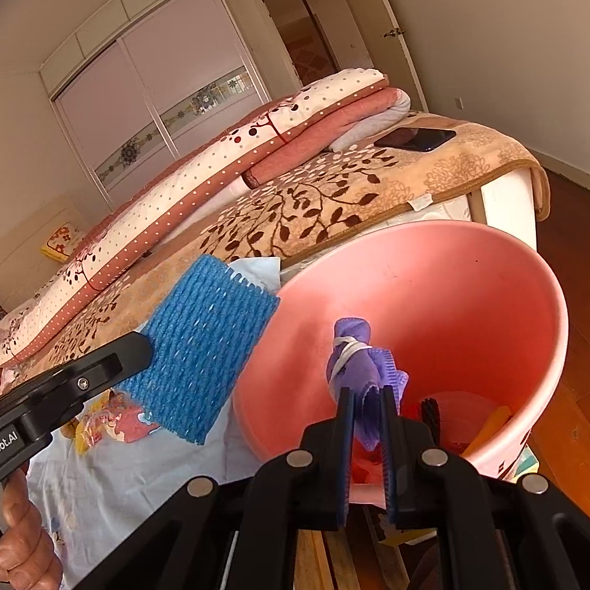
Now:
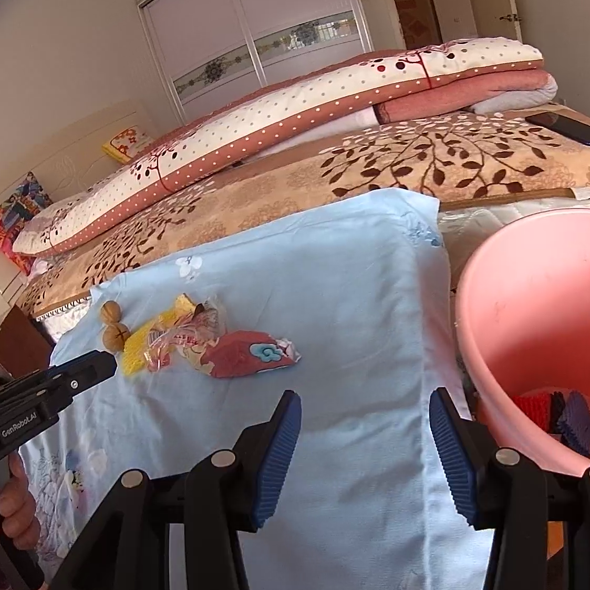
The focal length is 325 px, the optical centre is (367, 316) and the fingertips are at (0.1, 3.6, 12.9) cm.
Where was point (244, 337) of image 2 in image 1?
[136, 410]
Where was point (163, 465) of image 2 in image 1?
[106, 512]
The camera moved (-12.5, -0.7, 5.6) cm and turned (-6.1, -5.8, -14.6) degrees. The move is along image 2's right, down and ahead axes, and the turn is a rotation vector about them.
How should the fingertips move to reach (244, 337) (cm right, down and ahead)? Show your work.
Match in image 1: (136, 410)
Lens distortion: too large to triangulate
Estimated depth ≈ 21.2 cm
Right of the camera ≈ -8.4 cm
Down from the camera ≈ 1.5 cm
From the fingertips = (right, down, depth) - fingertips = (-8.4, 1.5, 21.2) - (0.1, 3.6, 12.9) = (-8.5, -2.1, 8.3) cm
Would closing now pinch that exact spot? no
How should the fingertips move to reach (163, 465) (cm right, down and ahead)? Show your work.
Match in image 1: (106, 512)
Lens distortion: too large to triangulate
Estimated depth ≈ 18.2 cm
Right of the camera ≈ -14.7 cm
Down from the camera ≈ 10.8 cm
From the fingertips = (right, down, depth) - fingertips = (-14.7, 10.8, 18.2) - (0.1, 3.6, 12.9) = (-14.8, 7.2, 5.3) cm
Would closing now pinch that exact spot? no
